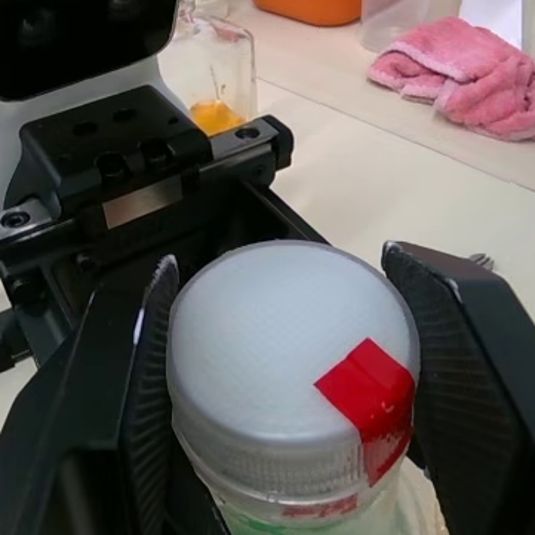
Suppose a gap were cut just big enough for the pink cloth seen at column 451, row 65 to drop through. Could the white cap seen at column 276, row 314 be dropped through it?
yes

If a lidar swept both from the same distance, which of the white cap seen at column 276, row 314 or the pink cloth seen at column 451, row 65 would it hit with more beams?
the pink cloth

